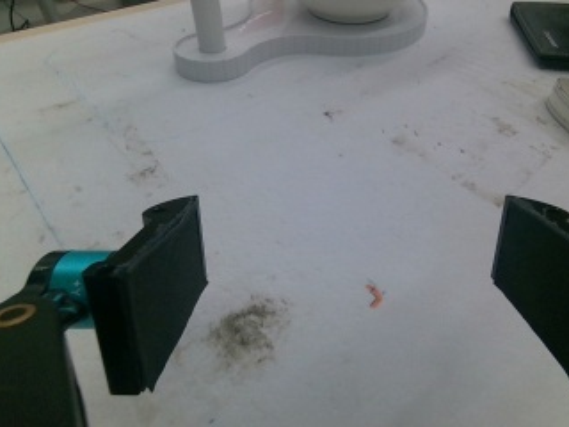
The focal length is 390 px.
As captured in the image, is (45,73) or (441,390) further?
(45,73)

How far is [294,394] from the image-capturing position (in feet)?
0.45

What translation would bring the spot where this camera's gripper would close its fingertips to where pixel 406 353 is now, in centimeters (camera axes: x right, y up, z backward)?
(2.8, -4.6, -3.3)

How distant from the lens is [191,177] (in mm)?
219

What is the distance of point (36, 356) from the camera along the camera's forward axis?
5.7 centimetres

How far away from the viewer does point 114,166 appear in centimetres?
22.7

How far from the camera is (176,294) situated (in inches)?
3.49

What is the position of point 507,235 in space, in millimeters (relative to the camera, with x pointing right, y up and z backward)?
(59, -6, -98)

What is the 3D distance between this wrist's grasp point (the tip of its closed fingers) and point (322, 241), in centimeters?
7.2

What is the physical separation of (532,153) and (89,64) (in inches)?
12.80

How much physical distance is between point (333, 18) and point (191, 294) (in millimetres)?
302

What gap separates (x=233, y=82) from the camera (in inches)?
11.36

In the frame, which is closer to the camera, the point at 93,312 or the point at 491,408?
the point at 93,312

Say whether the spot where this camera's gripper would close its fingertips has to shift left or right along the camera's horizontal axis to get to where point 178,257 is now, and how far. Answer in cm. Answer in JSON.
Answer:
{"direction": "left", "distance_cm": 4.3}

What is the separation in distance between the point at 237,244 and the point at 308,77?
16.6 cm

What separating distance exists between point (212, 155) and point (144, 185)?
0.136 ft

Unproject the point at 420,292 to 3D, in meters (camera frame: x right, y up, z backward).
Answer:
(0.059, -0.034, -0.163)

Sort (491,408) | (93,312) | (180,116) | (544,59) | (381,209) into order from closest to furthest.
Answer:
(93,312) → (491,408) → (381,209) → (180,116) → (544,59)

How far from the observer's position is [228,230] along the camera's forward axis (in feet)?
0.63

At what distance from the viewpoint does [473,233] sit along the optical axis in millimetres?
185

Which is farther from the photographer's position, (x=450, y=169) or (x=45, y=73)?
(x=45, y=73)

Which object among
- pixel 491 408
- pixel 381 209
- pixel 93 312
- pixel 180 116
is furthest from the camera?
pixel 180 116

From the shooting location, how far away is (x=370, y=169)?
8.63 inches

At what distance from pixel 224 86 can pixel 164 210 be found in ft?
0.69

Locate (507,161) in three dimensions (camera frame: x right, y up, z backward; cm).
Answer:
(13.5, 3.2, -22.2)

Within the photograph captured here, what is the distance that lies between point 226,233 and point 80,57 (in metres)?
0.23

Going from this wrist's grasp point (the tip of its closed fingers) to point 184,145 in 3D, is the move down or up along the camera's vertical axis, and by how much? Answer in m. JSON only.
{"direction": "up", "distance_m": 0.049}
